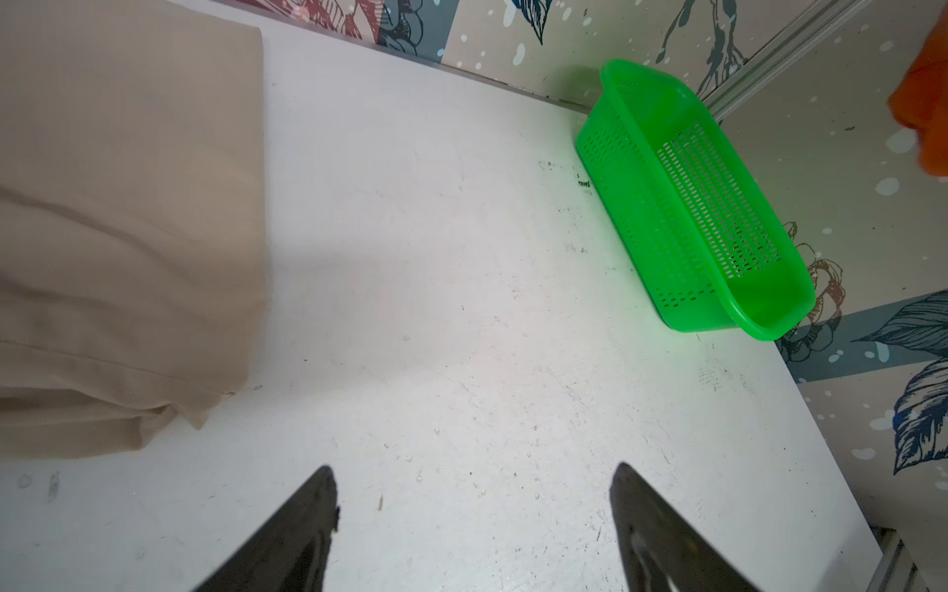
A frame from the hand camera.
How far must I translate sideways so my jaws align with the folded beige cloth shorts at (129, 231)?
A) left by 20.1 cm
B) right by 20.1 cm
A
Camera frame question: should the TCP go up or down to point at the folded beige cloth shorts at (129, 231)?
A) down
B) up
B
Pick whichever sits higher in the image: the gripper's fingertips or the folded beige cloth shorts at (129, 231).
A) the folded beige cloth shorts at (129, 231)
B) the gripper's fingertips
A
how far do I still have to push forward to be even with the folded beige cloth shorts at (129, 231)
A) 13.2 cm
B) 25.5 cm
A
